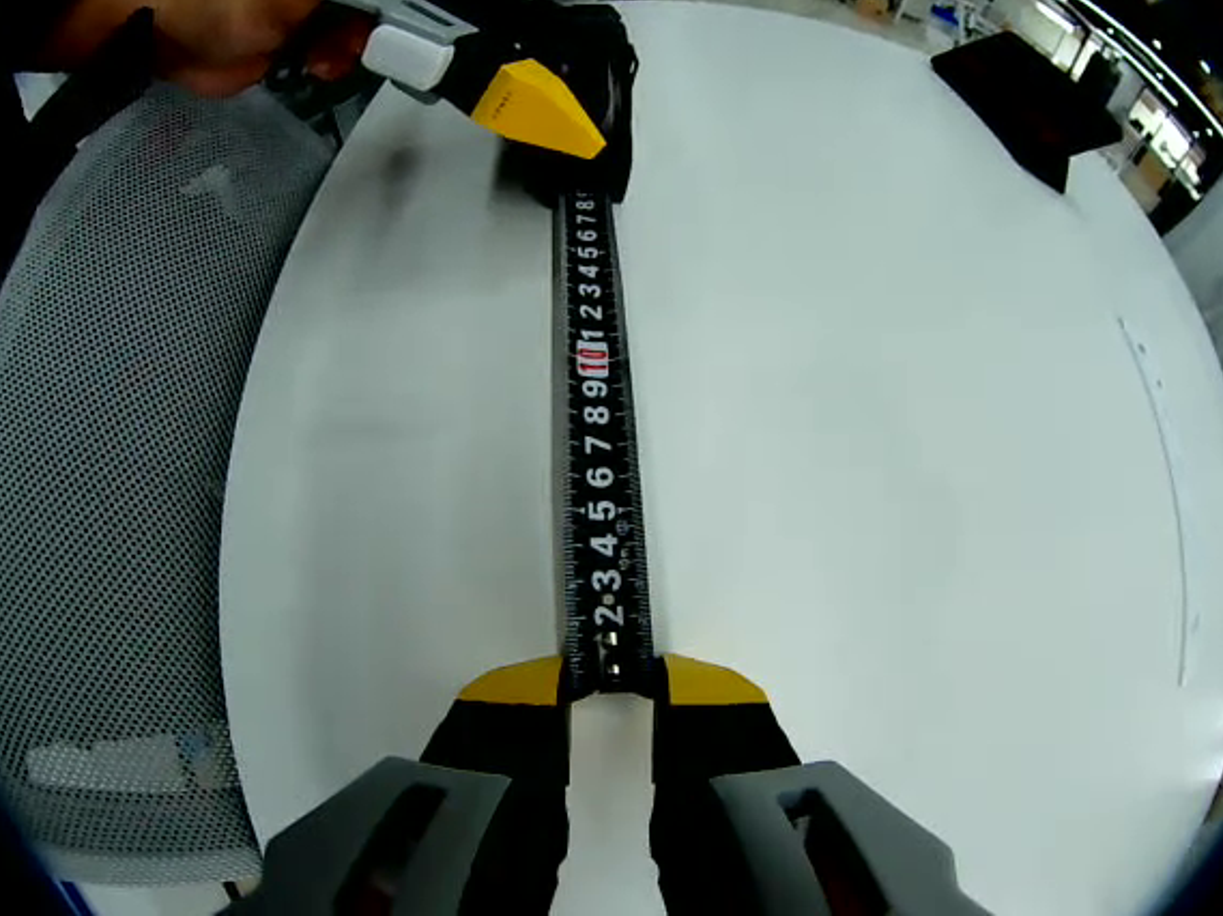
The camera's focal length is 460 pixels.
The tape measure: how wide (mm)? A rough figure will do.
20
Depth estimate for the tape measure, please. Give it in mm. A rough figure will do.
106
